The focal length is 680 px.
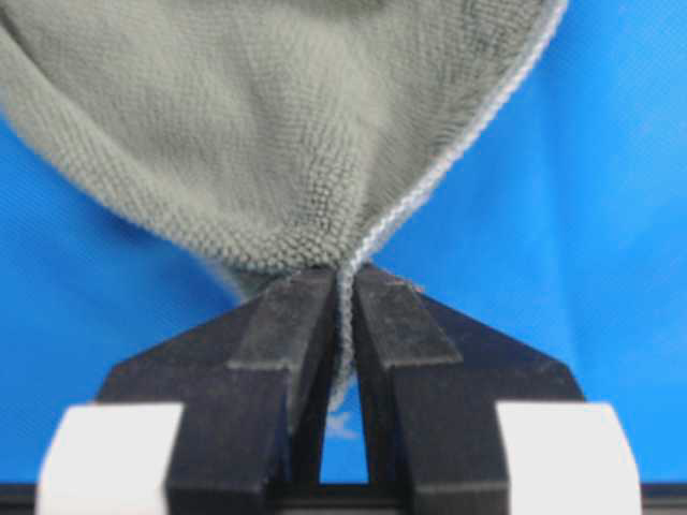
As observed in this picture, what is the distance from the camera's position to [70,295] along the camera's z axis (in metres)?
0.191

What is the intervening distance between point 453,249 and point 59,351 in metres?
0.115

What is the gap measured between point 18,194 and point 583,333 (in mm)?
162

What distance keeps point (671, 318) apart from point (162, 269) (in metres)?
0.143

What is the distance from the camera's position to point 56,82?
0.604ft

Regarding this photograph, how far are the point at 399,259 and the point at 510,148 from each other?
42 mm

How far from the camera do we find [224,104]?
0.595ft

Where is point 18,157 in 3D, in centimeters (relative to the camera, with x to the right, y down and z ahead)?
(-8.5, -2.6, 18.5)

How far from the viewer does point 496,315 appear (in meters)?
0.192

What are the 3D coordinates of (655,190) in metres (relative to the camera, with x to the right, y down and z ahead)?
(0.089, -0.017, 0.186)

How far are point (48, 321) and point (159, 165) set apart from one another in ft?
0.182

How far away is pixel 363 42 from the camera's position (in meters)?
0.179

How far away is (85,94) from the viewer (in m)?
0.184

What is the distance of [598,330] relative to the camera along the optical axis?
0.630ft

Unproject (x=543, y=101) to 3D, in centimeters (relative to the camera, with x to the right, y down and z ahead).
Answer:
(5.7, -4.1, 18.3)

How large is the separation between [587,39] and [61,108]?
0.140 m

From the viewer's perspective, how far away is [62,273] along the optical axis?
7.49 inches

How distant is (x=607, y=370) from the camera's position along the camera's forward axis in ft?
0.635
